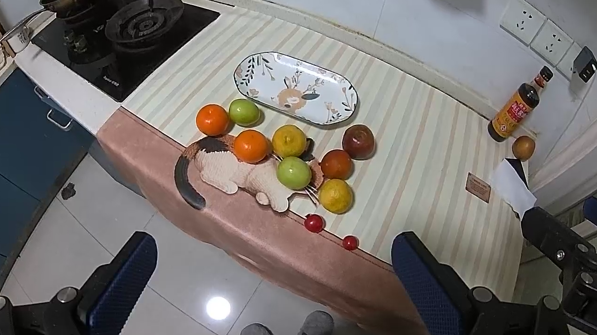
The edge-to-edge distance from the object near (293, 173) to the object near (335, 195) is 2.3 cm.
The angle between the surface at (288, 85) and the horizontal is 1 degree.
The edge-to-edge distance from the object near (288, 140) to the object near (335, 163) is 3.9 cm.
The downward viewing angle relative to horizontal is 63 degrees.
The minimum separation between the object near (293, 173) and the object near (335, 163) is 2.7 cm.
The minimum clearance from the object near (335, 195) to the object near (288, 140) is 7.1 cm.
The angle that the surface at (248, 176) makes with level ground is 0 degrees.
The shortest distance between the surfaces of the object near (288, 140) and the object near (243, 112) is 5.6 cm.
